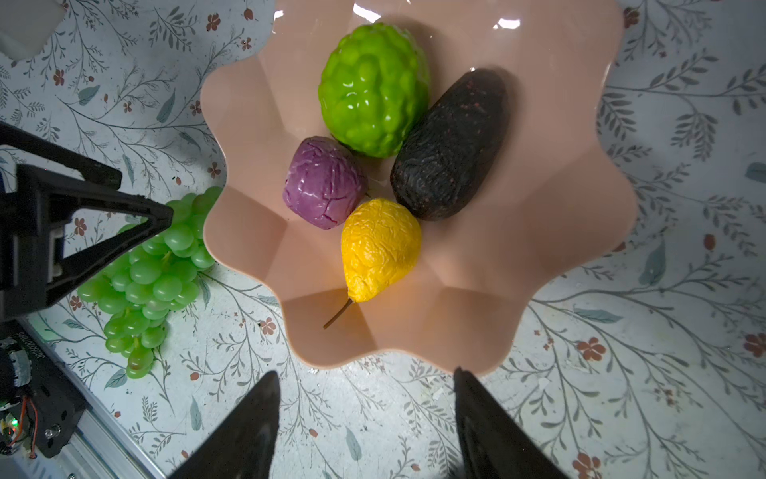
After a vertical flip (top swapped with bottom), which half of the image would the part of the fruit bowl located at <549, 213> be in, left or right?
right
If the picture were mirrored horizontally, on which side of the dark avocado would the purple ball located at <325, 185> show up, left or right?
right
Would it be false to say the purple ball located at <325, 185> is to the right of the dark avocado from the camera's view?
yes
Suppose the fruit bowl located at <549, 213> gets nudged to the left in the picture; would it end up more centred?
yes
